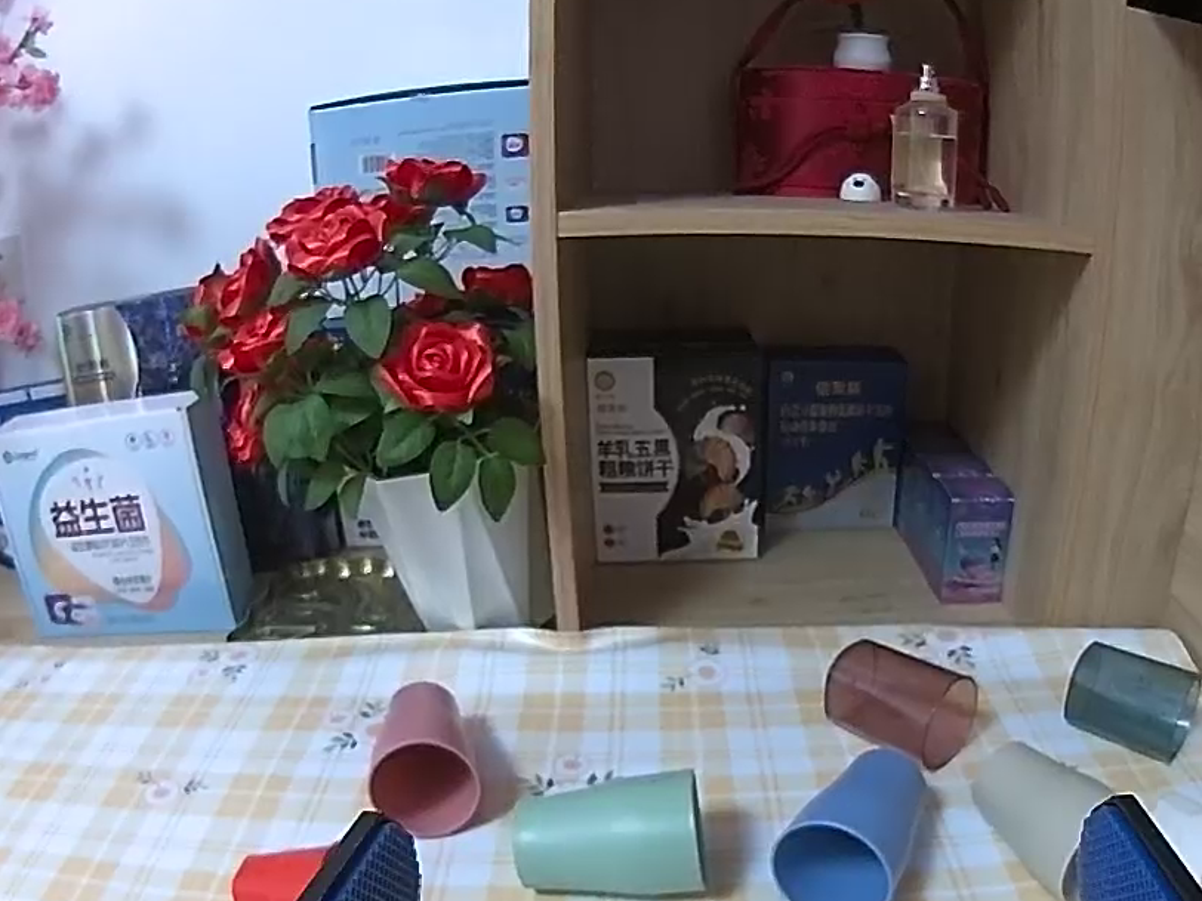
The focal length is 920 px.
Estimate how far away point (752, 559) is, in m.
0.965
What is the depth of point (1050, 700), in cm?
69.2
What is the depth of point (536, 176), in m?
0.584
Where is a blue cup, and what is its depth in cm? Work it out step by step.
Pixel: (848, 826)
Edges: (799, 813), (909, 854)
Size in the image = sqrt((909 - 799)^2 + (854 - 813)^2) = 117 px
Real size ≈ 6.3 cm
Distance from the camera = focal length * real size / size in the image = 920 * 6.3 / 117 = 49.5 cm
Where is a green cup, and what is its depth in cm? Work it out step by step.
Pixel: (610, 839)
Edges: (601, 782), (611, 894)
Size in the image = sqrt((611 - 601)^2 + (894 - 782)^2) = 112 px
Real size ≈ 6.4 cm
Distance from the camera = focal length * real size / size in the image = 920 * 6.4 / 112 = 52.6 cm
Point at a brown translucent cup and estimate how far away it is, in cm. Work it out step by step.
Pixel: (906, 706)
Edges: (828, 675), (970, 731)
Size in the image = sqrt((970 - 828)^2 + (731 - 675)^2) = 153 px
Real size ≈ 10.7 cm
Distance from the camera = focal length * real size / size in the image = 920 * 10.7 / 153 = 64.3 cm
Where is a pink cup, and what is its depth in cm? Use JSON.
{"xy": [422, 773], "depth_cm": 57.0}
